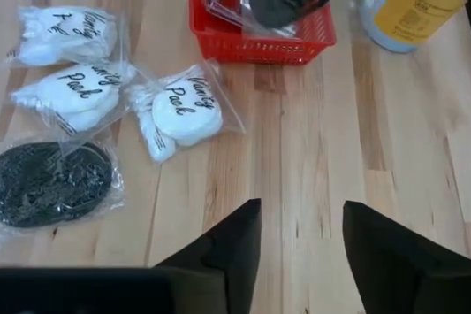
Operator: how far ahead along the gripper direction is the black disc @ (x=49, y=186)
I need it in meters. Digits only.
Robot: 0.120
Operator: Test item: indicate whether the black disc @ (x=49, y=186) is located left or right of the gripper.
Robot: left
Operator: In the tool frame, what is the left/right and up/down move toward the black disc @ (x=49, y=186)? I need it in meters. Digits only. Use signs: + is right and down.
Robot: (-0.200, 0.048)
